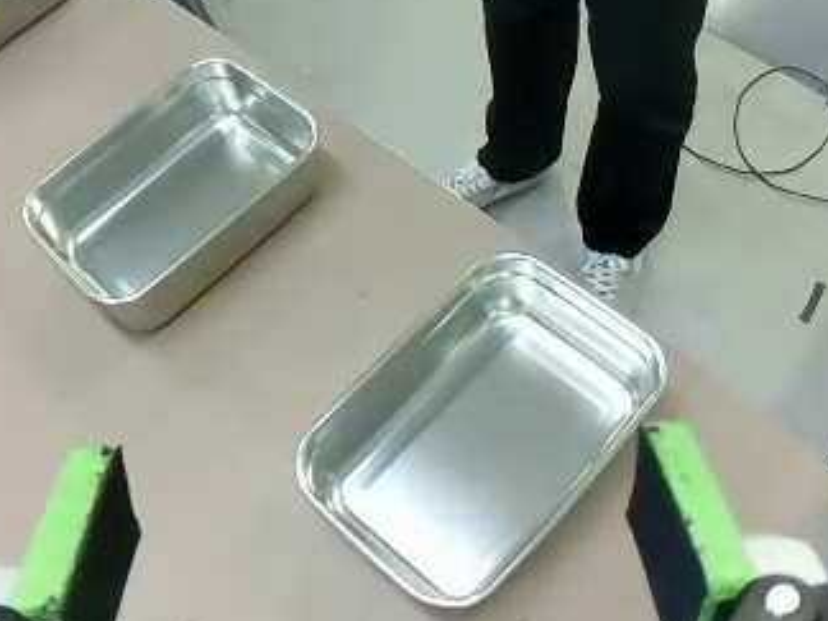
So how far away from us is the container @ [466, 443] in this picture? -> approx. 20.1 in
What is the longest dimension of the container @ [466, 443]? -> approx. 7.4 in
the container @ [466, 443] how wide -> approx. 5.2 in
